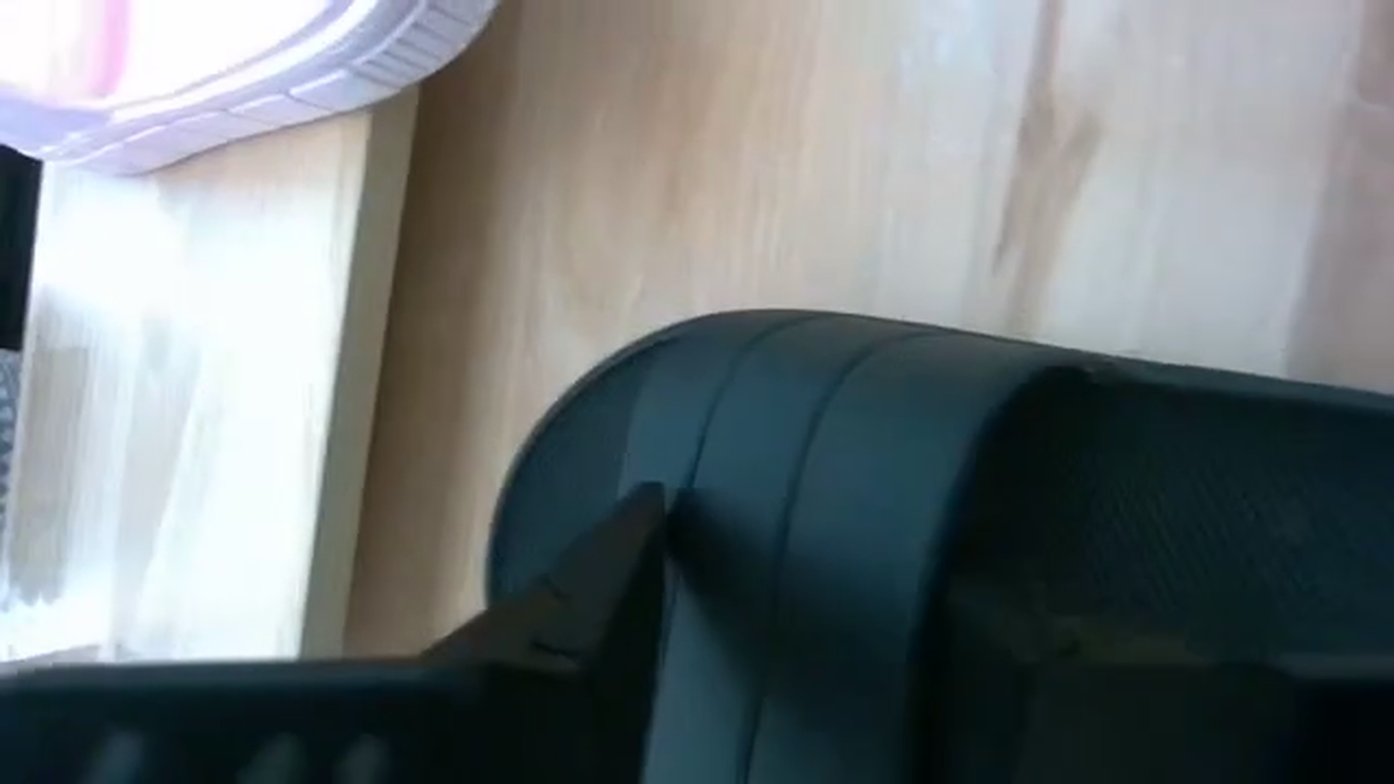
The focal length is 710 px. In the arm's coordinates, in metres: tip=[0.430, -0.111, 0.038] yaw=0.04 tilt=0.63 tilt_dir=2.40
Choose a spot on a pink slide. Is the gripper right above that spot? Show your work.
Pink slide: at (166, 99)
Going straight down, the gripper lands at: (767, 522)
Offset right in the image ≈ -0.149 m
Offset up in the image ≈ 0.098 m
Image right, in the arm's axes = (cos(yaw), sin(yaw)) = (cos(0.04), sin(0.04)) = (0.999, 0.040)
Image up, in the arm's axes = (-sin(yaw), cos(yaw)) = (-0.040, 0.999)
Move = offset right × image right + offset up × image up = -0.149 × (0.999, 0.040) + 0.098 × (-0.040, 0.999) = (-0.153, 0.092) m
New position = tip + move = (0.430, -0.111) + (-0.153, 0.092) = (0.277, -0.019) m
Length of the move = √((-0.153)² + 0.092²) = 0.179 m
Lined up (within 0.02 m)? 0.179 ≥ 0.02, so no
